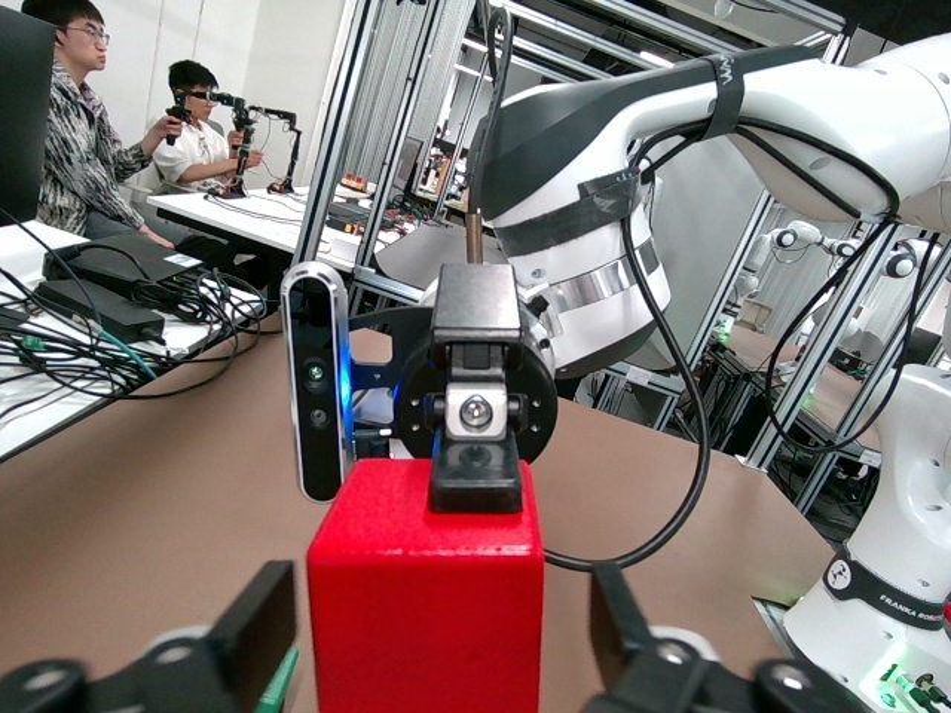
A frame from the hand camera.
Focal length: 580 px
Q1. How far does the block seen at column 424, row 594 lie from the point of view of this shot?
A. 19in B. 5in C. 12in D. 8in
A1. B.

